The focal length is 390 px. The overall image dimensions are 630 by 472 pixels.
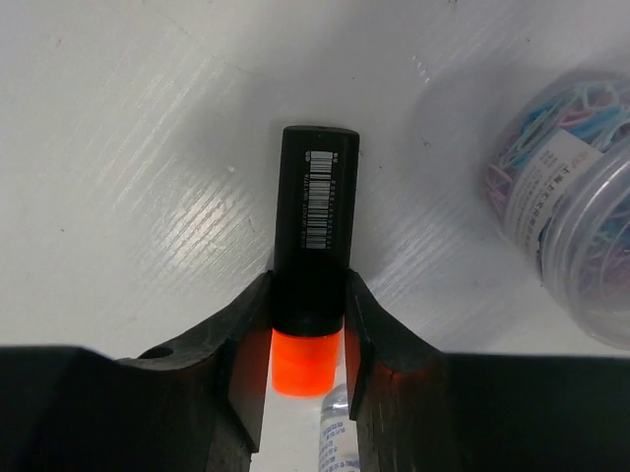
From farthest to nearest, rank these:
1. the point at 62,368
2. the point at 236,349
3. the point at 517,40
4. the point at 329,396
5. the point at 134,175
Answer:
the point at 329,396 > the point at 134,175 > the point at 517,40 > the point at 236,349 > the point at 62,368

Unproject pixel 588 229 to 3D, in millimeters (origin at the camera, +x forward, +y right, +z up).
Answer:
(84, 58, 1)

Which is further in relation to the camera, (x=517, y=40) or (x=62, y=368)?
(x=517, y=40)

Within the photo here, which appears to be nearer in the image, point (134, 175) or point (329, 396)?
point (134, 175)

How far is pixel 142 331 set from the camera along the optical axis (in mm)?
162

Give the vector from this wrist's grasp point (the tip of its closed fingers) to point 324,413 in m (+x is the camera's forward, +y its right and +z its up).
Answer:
(0.026, 0.006, -0.063)

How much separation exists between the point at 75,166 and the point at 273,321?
0.288 feet

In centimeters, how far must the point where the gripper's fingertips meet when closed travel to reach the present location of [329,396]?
6.0

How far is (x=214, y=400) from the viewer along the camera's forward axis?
2.55 inches

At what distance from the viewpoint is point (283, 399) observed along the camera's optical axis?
0.575 feet

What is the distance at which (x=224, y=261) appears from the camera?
0.480ft

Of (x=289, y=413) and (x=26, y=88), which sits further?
(x=289, y=413)

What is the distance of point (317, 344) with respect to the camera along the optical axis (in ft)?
0.450

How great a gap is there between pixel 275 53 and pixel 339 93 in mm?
23

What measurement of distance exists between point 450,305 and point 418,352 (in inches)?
3.19

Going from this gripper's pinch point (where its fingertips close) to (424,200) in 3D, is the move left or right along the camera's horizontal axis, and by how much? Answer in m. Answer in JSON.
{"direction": "right", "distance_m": 0.041}

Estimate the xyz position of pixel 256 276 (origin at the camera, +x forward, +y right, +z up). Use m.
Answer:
(0.149, -0.026, -0.017)

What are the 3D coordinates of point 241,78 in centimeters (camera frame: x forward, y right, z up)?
(12.0, -2.5, 4.8)

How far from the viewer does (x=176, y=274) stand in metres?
0.150

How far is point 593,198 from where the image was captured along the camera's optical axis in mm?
82

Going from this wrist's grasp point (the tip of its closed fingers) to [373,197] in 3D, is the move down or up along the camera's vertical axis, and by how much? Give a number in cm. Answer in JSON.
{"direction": "up", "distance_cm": 3.2}

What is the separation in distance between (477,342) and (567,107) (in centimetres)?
9.5

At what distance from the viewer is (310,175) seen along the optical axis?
123mm

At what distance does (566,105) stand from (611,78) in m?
0.022

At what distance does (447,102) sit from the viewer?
120 millimetres

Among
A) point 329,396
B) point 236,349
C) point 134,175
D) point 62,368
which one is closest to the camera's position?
point 62,368
